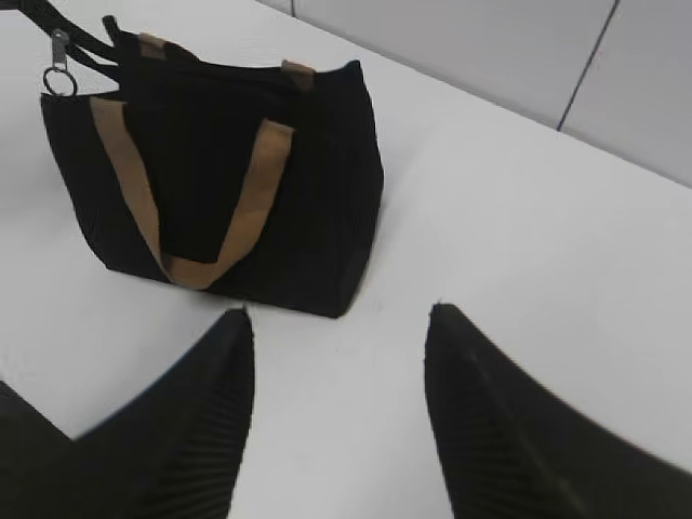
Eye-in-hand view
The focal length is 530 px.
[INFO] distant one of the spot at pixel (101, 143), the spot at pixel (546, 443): the spot at pixel (101, 143)
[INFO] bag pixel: (215, 163)
